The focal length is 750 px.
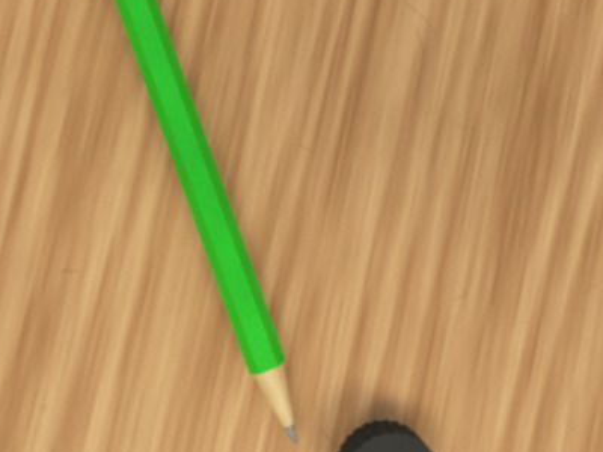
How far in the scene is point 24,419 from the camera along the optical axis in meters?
0.208

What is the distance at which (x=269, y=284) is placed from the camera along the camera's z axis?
214 mm

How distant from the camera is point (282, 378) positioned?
0.207 metres

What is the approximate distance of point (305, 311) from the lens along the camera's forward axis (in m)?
0.216

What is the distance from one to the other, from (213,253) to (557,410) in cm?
11.3

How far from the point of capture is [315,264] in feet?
0.708

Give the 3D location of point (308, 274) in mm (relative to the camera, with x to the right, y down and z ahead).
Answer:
(2, 14, 216)

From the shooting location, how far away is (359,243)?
217 millimetres

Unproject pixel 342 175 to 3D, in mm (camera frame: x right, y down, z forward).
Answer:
(12, -15, 216)

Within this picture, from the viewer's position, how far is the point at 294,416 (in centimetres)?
21.6

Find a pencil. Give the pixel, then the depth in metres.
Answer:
[195,164], 0.201 metres

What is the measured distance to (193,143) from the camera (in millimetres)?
201
